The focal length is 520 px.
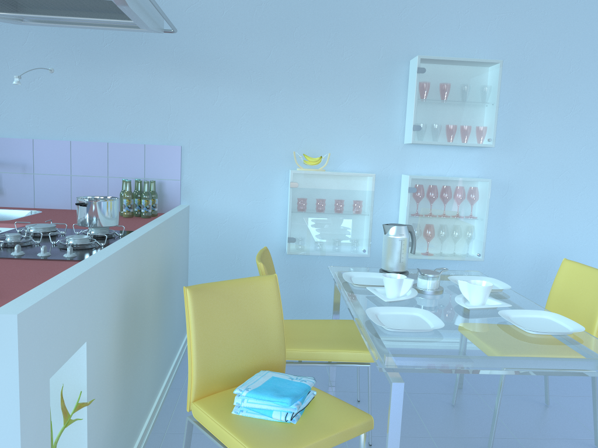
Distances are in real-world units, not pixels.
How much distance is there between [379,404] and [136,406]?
109 cm

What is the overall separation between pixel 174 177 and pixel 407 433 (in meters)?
1.73

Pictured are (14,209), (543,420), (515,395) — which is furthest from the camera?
(14,209)

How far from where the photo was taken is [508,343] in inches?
59.1

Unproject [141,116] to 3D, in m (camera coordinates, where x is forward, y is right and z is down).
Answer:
(2.79, -0.85, -0.58)

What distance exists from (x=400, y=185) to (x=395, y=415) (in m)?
1.79

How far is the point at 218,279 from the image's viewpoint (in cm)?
293

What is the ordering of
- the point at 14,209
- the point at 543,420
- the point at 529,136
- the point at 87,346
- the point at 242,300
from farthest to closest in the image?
the point at 529,136, the point at 14,209, the point at 543,420, the point at 242,300, the point at 87,346

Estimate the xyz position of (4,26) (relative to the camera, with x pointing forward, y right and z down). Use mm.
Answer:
(2693, -1532, -1028)

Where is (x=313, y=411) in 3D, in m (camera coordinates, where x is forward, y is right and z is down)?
(1.48, 0.04, 0.54)

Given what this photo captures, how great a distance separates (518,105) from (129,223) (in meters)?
2.17

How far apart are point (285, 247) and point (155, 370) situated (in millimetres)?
1061

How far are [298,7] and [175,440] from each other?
2178 millimetres

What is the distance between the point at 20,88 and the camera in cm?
274

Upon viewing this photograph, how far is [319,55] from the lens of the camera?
9.18 ft

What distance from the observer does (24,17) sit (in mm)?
2062

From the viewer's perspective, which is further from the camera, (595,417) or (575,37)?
(575,37)

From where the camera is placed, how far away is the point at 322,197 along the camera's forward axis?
2.74 metres

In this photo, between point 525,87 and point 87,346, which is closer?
point 87,346

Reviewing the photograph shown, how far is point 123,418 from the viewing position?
166 cm

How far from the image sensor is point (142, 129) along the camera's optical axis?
9.19 ft

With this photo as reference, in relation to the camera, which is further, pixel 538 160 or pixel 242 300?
pixel 538 160

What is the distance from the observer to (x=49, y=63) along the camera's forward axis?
8.96 ft
